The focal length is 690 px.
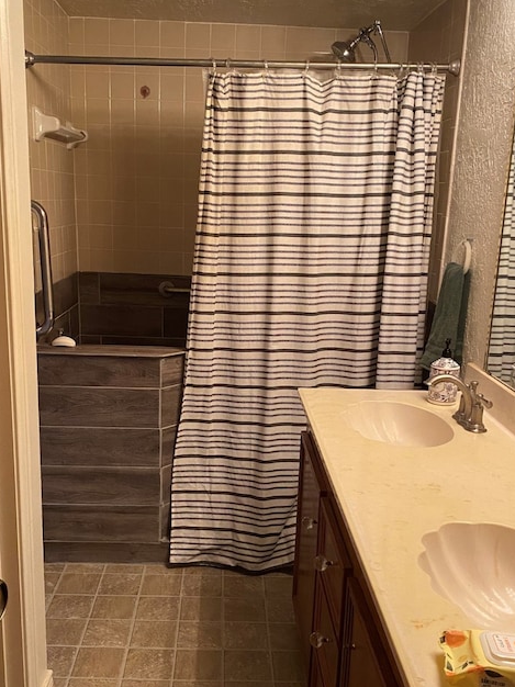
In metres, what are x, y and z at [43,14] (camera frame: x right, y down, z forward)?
(-0.93, -1.42, 3.04)

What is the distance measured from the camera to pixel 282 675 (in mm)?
2219

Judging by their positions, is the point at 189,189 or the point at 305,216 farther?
the point at 189,189

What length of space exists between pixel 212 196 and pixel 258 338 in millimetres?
573

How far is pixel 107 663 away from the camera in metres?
2.23

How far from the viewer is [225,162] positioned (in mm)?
2645

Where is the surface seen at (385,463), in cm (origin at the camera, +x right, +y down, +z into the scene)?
(31, 29, 168)

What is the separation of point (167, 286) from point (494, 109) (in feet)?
6.48

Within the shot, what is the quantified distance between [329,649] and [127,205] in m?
2.72

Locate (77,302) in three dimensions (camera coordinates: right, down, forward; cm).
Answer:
(-98, -22, 374)

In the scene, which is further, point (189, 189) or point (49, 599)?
point (189, 189)

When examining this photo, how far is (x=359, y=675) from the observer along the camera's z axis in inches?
49.6

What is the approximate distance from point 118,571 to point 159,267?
1675 mm

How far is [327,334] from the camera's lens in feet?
9.22

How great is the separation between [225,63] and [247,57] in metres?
1.06

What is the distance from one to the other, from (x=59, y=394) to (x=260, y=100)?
1.35 m

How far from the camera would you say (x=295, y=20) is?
3.43 meters

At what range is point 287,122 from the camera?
2.62m

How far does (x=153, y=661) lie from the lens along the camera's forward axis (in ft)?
7.39

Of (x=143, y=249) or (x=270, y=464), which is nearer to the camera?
(x=270, y=464)

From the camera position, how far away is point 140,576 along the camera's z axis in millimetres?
2768
